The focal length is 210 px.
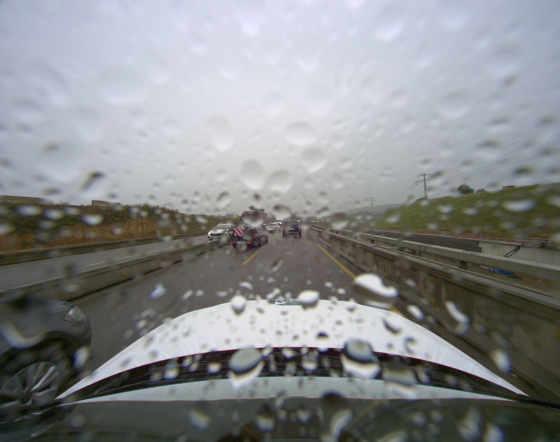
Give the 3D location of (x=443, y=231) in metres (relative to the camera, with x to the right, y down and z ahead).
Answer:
(47.58, 3.32, 62.50)

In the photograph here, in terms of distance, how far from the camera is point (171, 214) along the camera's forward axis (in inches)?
1319

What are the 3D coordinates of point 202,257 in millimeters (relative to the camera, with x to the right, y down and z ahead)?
(-4114, 1887, 10601)

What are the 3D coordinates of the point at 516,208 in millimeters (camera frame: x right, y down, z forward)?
(52250, -2470, 47176)

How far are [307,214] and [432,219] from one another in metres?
69.4

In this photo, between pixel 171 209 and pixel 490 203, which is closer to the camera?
pixel 171 209

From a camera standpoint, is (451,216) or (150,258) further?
(451,216)

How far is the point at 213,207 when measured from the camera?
35.6 feet

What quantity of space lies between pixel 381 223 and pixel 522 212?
205 feet

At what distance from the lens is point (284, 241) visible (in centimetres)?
1597

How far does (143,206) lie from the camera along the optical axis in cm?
2937

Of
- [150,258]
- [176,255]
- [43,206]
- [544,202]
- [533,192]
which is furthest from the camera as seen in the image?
[533,192]

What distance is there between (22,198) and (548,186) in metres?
92.8

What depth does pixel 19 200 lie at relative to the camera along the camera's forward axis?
19516 millimetres

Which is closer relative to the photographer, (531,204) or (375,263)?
(375,263)

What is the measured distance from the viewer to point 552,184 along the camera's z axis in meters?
49.8

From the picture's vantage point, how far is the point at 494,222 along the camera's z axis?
48191mm

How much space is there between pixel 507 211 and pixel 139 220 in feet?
241

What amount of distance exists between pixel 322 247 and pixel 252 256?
177 inches

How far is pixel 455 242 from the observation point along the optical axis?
2054 inches

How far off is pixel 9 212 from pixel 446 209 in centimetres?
10242

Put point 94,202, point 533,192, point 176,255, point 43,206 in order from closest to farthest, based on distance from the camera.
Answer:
point 176,255
point 43,206
point 94,202
point 533,192

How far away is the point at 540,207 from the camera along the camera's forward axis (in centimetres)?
4185
